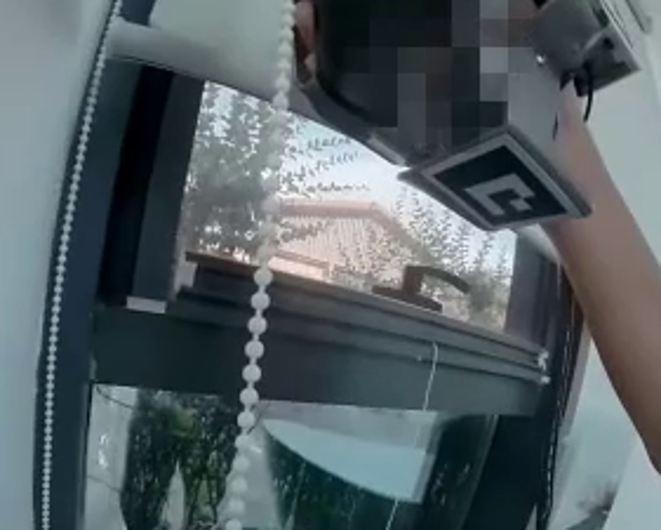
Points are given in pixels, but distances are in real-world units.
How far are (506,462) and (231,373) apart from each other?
0.631 meters

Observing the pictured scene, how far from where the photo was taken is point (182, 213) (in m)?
0.277

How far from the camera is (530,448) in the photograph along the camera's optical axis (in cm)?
62.5

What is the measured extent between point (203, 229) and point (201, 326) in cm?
8.4

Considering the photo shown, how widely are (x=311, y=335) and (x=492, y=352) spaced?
0.311m

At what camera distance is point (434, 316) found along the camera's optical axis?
1.437 feet

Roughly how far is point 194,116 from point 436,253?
345 mm

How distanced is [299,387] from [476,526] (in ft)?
1.993

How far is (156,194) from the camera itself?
0.262 metres

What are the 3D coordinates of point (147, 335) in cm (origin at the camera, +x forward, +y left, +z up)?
(25.2, 14.4, -5.2)

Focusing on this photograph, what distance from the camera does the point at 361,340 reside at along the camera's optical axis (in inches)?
14.53

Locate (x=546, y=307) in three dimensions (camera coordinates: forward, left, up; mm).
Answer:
(636, -392, -58)

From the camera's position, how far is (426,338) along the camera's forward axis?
426 millimetres

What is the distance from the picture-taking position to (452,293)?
0.515 m

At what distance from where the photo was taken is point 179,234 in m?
0.276

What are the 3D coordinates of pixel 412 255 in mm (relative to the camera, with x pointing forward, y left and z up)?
(472, -104, 13)

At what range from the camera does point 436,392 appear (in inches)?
17.27

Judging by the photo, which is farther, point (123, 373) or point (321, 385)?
point (321, 385)
